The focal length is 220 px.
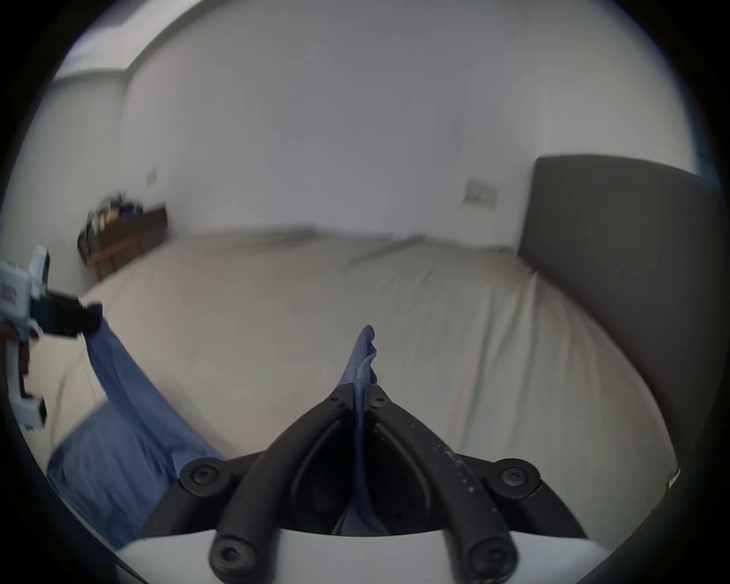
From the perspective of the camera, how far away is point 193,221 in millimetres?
1112

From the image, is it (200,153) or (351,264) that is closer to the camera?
(351,264)

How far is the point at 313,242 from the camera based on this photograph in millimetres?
898

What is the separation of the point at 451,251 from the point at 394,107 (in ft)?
2.274

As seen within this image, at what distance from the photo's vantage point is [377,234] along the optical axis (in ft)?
3.309

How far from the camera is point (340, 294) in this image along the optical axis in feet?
1.690

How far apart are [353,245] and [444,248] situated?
39.8 centimetres

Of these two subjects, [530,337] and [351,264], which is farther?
[351,264]

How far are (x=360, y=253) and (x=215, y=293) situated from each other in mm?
499

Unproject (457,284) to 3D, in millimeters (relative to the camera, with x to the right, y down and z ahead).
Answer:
(263, -22, 580)

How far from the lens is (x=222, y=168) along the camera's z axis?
0.926 m

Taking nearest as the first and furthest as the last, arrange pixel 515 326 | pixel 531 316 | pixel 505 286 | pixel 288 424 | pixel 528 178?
1. pixel 288 424
2. pixel 515 326
3. pixel 531 316
4. pixel 505 286
5. pixel 528 178

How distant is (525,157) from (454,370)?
104.8 cm

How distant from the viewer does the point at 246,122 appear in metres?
0.789

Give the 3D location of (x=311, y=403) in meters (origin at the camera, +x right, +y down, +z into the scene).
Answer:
(-0.071, 0.147, 0.257)

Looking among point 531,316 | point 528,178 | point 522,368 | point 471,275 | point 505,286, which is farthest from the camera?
point 528,178

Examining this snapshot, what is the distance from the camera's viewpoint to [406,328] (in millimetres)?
408

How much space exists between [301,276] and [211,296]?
0.261 meters

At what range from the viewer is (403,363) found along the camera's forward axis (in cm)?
32.8

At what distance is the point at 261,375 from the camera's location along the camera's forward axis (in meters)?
0.289

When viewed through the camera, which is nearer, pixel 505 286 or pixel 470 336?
pixel 470 336

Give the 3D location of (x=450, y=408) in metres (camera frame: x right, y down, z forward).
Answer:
(0.116, 0.156, 0.251)

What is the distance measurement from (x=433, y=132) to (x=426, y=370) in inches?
37.18
